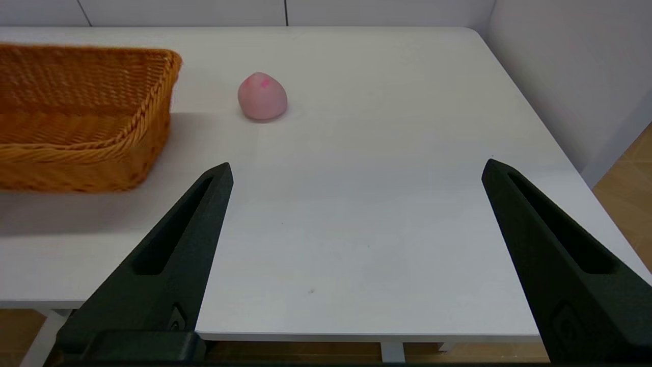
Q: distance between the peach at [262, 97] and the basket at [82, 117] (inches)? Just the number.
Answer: 9.6
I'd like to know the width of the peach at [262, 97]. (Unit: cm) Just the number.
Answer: 6.2
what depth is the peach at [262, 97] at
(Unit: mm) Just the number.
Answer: 414
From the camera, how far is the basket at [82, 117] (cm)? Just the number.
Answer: 43.0
